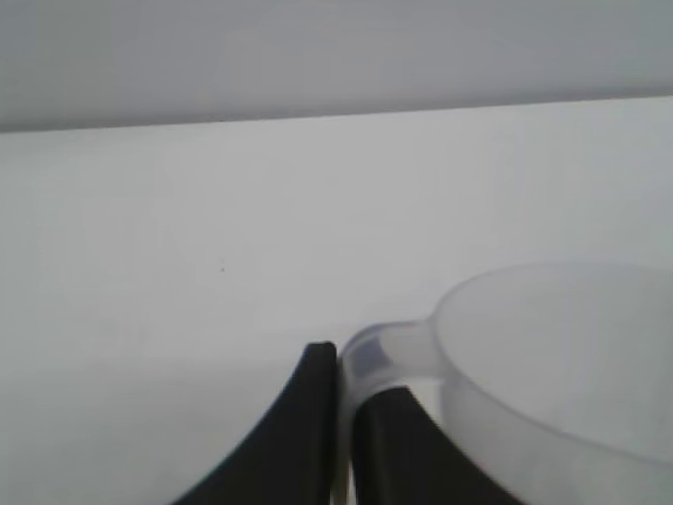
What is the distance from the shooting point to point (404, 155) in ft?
1.028

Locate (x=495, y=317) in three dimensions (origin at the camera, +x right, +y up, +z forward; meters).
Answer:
(0.059, -0.024, 0.227)

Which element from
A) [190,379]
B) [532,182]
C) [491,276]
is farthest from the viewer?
[532,182]

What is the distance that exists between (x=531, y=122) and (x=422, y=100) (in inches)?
2.58

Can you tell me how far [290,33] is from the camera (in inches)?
13.08

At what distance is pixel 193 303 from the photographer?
225 millimetres

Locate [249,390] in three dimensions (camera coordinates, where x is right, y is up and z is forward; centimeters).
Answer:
(-2.8, -4.4, 19.6)

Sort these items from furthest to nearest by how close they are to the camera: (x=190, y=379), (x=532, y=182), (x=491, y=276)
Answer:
(x=532, y=182)
(x=491, y=276)
(x=190, y=379)

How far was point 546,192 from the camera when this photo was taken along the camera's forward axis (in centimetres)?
29.2

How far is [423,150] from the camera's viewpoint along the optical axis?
12.53 inches

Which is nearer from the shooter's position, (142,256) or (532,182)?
(142,256)

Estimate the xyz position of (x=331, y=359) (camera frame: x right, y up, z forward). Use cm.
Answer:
(-0.1, -1.9, 10.9)

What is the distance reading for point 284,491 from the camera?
0.071 m

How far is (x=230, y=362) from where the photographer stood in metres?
0.205

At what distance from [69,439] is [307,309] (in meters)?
0.087

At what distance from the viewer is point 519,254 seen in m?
0.256

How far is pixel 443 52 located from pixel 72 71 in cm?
20.7

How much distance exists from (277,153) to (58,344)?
0.478ft

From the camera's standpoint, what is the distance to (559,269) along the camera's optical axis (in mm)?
248

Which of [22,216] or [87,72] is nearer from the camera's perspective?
[22,216]

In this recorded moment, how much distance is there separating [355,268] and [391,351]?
4.5cm

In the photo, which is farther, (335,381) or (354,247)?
(354,247)

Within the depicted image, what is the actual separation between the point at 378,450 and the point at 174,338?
144 millimetres
